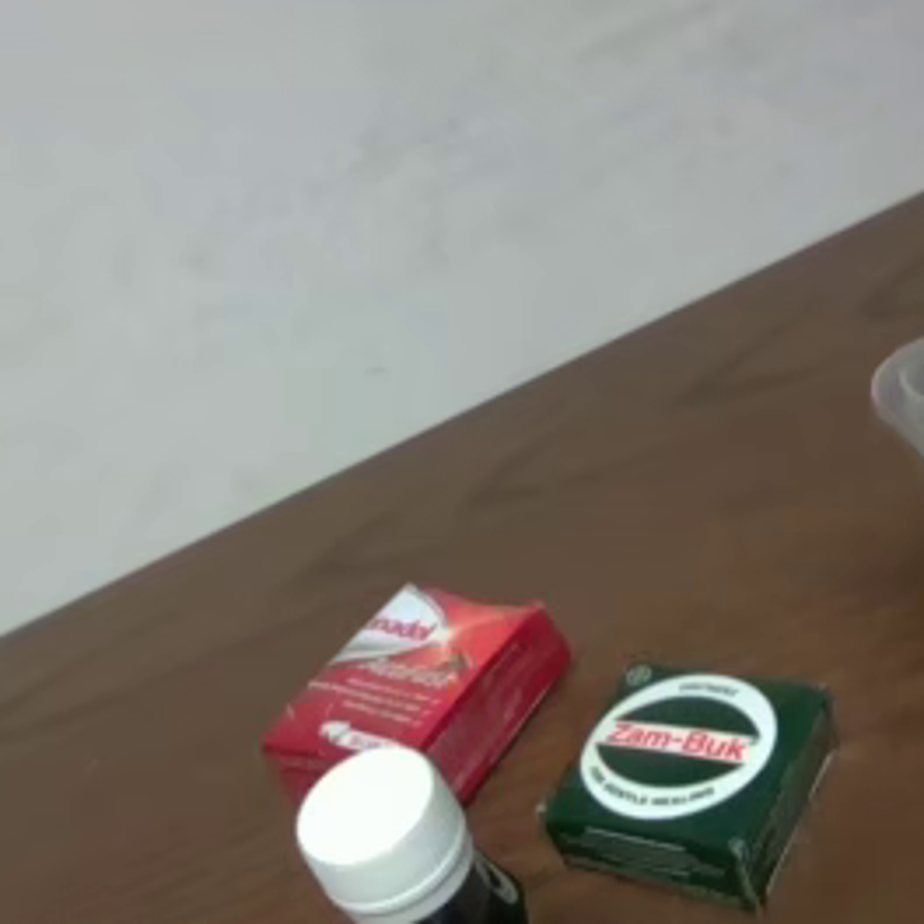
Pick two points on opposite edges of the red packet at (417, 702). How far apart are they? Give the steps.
Actual size ≈ 6.9 cm
Edges: (345, 649), (500, 763)
Size in the image = √((500 − 345)² + (763 − 649)²) = 192 px
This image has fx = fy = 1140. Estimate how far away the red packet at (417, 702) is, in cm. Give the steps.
Distance from the camera = focal length × actual size / size in the image = 1140 × 6.9 / 192 = 41.0 cm
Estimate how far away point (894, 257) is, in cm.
57.8
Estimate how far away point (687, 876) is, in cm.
30.5
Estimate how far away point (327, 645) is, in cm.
49.7
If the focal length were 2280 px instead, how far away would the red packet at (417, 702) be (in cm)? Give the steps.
Distance from the camera = focal length × actual size / size in the image = 2280 × 6.9 / 192 = 81.9 cm
